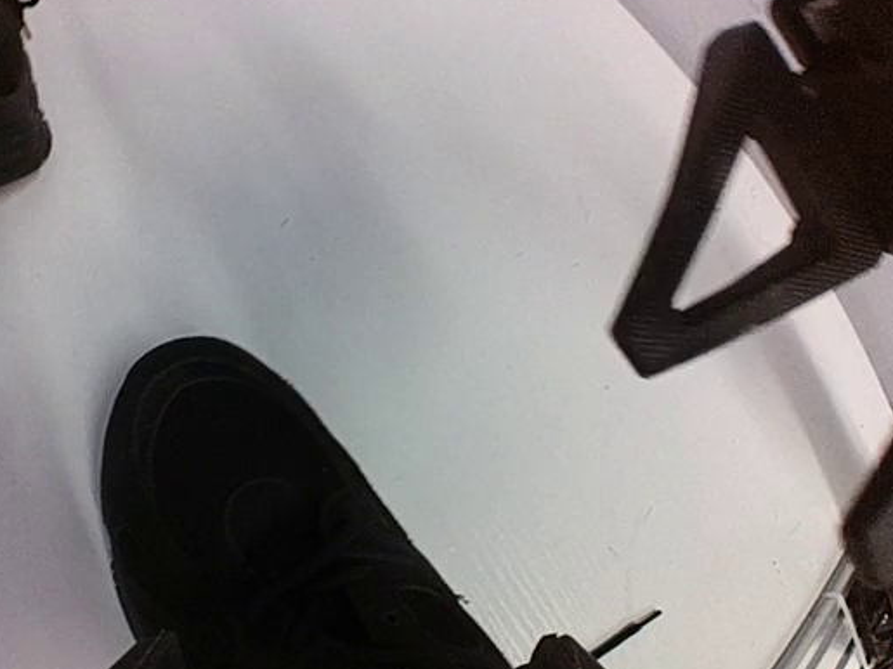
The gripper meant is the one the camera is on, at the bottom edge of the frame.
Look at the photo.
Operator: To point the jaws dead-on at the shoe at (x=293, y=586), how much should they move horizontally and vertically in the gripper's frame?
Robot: 0.8 inches to the left, 1.5 inches down.
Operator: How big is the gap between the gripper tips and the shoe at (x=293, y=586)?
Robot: Around 2.7 inches.
